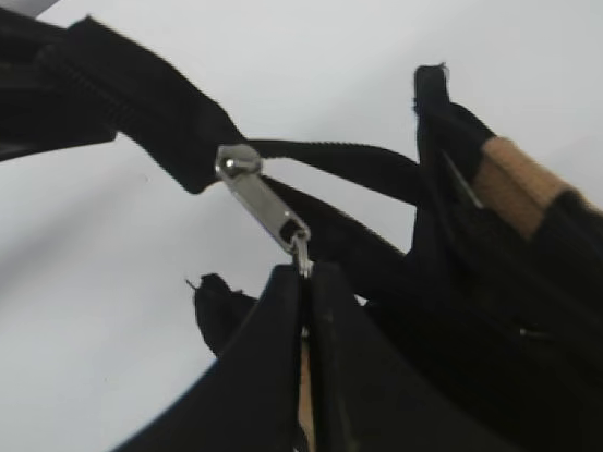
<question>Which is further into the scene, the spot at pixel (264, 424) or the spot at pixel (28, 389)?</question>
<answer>the spot at pixel (28, 389)</answer>
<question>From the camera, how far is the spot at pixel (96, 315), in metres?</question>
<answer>0.38 meters</answer>
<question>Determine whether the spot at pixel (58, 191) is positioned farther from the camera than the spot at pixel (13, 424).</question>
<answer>yes</answer>
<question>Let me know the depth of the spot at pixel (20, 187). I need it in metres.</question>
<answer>0.47 meters</answer>
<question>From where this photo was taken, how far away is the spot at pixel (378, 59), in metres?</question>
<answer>0.40 meters</answer>
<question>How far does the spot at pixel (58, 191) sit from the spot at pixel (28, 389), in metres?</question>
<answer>0.16 meters</answer>
